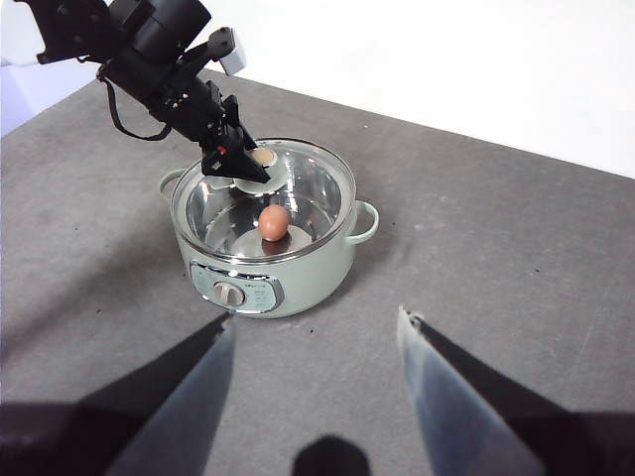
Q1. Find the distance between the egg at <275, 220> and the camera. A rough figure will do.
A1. 0.62 meters

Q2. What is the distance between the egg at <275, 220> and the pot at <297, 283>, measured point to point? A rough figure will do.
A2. 0.12 meters

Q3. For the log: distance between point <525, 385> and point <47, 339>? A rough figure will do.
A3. 0.61 meters

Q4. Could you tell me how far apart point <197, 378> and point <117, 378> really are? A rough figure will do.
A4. 0.54 meters

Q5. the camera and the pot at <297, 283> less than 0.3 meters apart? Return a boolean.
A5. False

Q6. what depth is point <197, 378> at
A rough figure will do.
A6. 0.09 meters

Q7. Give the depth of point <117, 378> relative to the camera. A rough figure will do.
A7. 0.56 meters

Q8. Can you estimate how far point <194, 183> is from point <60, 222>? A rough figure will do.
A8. 0.28 meters

